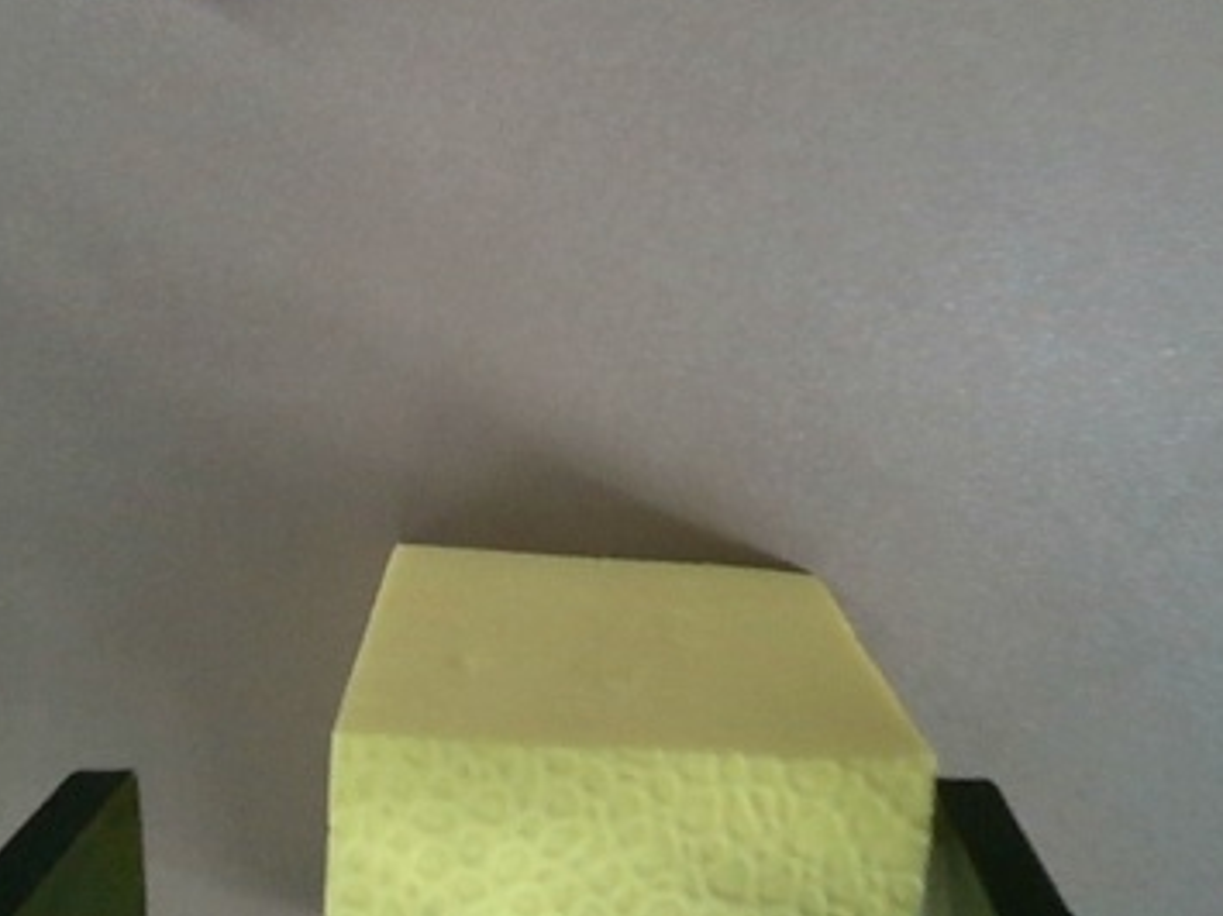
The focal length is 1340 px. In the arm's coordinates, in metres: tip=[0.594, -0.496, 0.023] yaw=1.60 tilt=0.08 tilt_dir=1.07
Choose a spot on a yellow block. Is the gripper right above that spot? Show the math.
Yellow block: pixel (625, 869)
Going straight down, the gripper lands at: (533, 853)
Offset right in the image ≈ 0.009 m
Offset up in the image ≈ 0.017 m
Image right, in the arm's axes = (cos(yaw), sin(yaw)) = (cos(1.60), sin(1.60)) = (-0.029, 1.000)
Image up, in the arm's axes = (-sin(yaw), cos(yaw)) = (-1.000, -0.029)
Move = offset right × image right + offset up × image up = 0.009 × (-0.029, 1.000) + 0.017 × (-1.000, -0.029) = (-0.017, 0.009) m
Goal = tip + move = (0.594, -0.496) + (-0.017, 0.009) = (0.577, -0.487) m
Distance to move = √((-0.017)² + 0.009²) = 0.019 m
Lined up (within 0.02 m)? 0.019 < 0.02, so yes
